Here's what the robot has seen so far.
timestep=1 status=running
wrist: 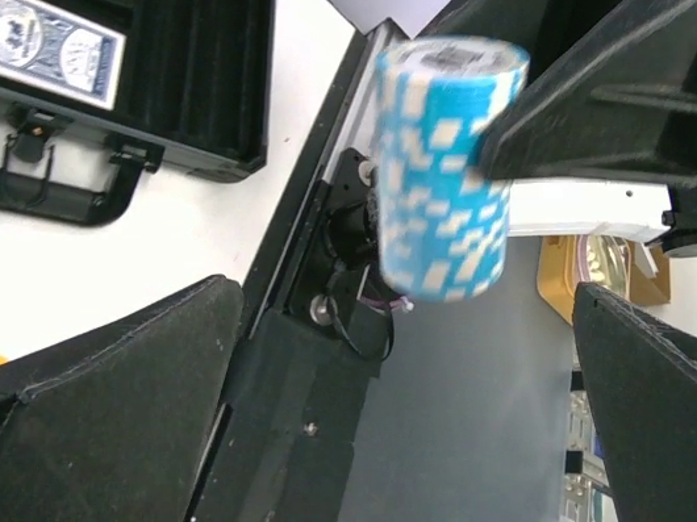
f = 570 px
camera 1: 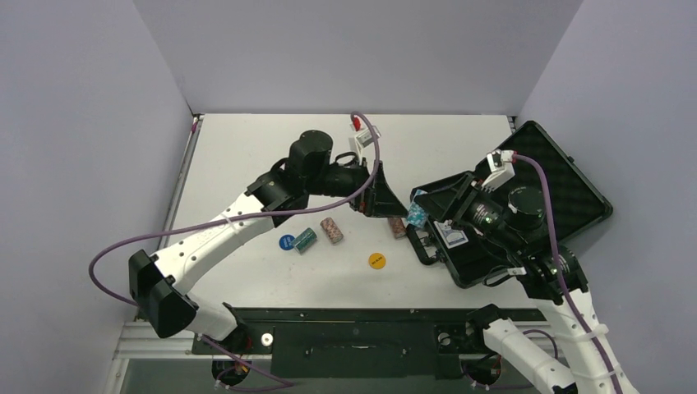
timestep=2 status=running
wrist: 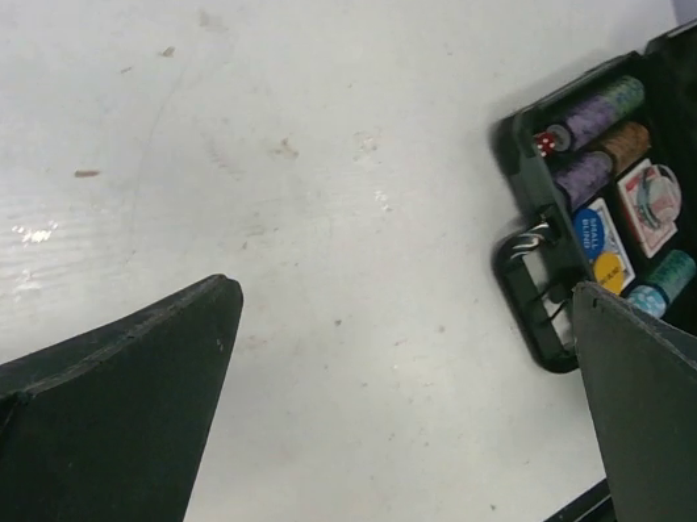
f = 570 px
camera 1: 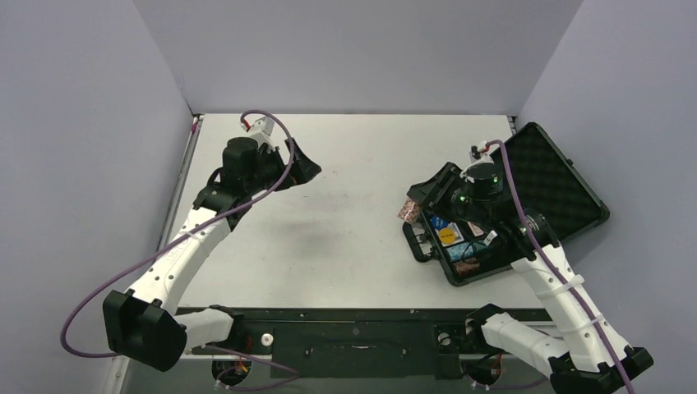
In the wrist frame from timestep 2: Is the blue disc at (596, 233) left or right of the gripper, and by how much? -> Probably 6.6 in to the right.
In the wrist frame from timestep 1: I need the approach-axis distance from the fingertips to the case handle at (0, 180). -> Approx. 6.3 in.
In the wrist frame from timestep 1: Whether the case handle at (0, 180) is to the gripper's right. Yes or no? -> no
